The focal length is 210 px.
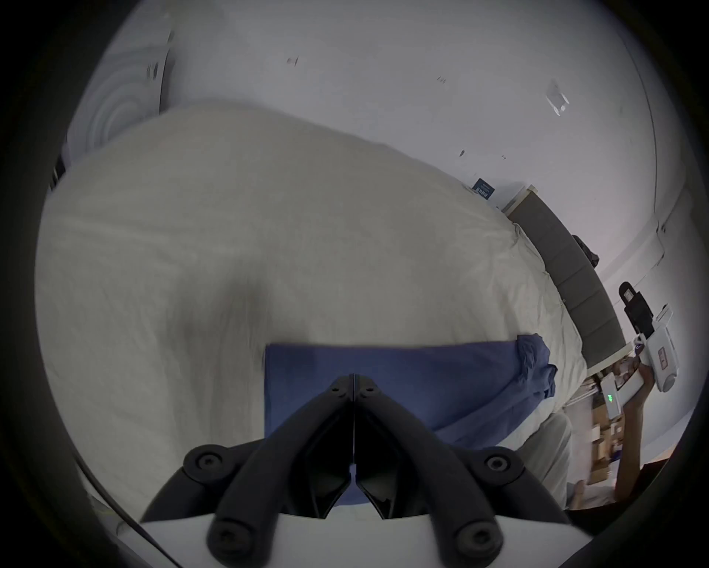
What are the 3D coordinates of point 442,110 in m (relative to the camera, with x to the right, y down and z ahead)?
(0.435, -0.862, 0.739)

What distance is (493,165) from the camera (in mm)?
976

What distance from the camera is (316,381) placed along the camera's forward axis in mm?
190

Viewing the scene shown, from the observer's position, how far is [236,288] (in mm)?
209

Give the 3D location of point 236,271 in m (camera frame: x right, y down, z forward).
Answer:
(-0.137, -0.015, 0.219)

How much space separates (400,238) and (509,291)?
0.406 m

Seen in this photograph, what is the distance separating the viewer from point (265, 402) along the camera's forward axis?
16.2 centimetres

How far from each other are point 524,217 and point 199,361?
1.642 metres

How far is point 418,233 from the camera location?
0.436 meters

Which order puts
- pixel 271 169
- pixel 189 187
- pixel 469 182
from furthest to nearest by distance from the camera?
1. pixel 469 182
2. pixel 271 169
3. pixel 189 187

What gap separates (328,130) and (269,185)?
58.2 centimetres

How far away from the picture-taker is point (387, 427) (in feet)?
0.207

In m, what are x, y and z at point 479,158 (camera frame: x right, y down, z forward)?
(0.739, -0.748, 0.951)

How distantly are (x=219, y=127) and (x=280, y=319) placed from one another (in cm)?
60.0

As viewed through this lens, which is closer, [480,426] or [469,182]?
[480,426]

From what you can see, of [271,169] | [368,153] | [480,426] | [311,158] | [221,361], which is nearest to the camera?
[221,361]

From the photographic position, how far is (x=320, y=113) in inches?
29.51

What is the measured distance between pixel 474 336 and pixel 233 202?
1.523ft

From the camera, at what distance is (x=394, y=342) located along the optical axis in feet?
0.849

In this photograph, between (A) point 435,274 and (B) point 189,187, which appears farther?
(A) point 435,274

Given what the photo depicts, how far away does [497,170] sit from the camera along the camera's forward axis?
1006mm

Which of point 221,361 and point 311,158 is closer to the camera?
point 221,361

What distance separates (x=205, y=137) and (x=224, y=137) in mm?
52
